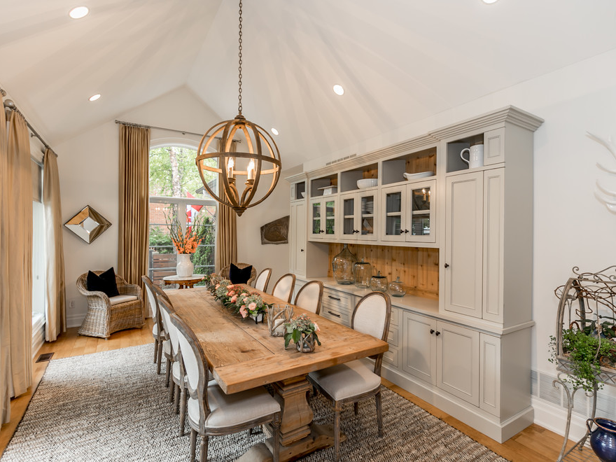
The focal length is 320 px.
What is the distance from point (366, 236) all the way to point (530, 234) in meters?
1.60

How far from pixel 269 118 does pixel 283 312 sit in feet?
11.8

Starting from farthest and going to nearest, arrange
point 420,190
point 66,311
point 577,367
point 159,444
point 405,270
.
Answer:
point 66,311 > point 405,270 > point 420,190 > point 159,444 > point 577,367

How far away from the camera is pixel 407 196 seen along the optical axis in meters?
3.15

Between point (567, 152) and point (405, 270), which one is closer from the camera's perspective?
point (567, 152)

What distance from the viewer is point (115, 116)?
523 cm

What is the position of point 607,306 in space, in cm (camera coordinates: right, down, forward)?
(199, 50, 211)

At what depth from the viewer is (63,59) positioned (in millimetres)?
2752

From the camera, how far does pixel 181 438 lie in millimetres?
2296

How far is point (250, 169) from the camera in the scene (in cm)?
262

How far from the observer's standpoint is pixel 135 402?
9.11ft

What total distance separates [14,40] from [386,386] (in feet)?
13.1

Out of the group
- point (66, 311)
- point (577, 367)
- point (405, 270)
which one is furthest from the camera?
point (66, 311)

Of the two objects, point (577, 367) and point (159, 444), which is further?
point (159, 444)

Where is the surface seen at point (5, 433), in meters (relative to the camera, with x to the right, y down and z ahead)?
(-2.15, 1.44, 2.36)

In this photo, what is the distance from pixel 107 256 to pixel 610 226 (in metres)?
6.10

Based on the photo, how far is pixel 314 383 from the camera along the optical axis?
2308 millimetres

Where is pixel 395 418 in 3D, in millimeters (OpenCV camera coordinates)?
(691, 1475, 2528)

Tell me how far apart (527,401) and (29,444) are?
359cm

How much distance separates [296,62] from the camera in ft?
12.4

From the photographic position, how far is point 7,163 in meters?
2.51

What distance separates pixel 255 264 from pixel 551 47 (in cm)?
540
